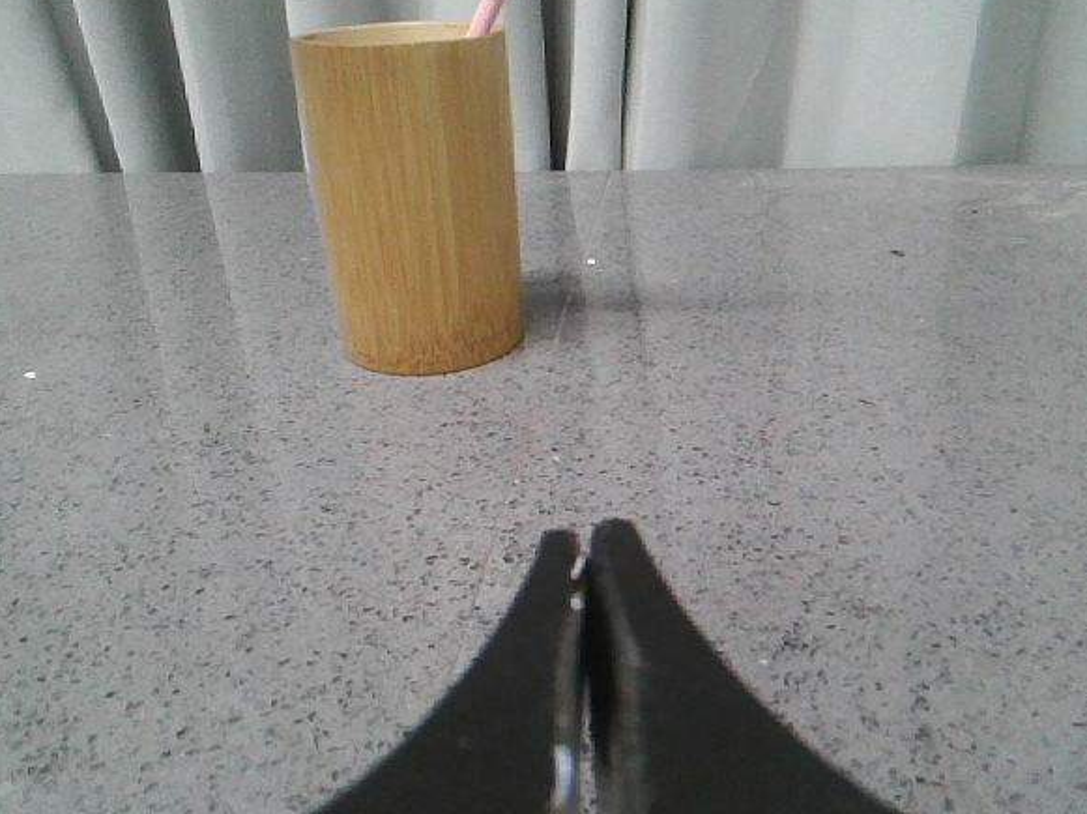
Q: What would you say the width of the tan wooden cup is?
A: 7.5 centimeters
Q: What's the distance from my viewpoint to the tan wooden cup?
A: 32.7 centimeters
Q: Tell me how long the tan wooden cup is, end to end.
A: 14.5 centimeters
